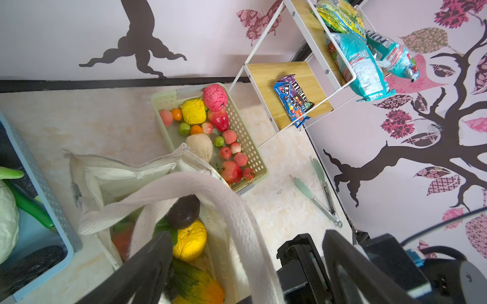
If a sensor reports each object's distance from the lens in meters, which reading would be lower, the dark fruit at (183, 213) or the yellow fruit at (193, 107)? the dark fruit
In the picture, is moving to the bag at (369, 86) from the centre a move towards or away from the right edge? towards
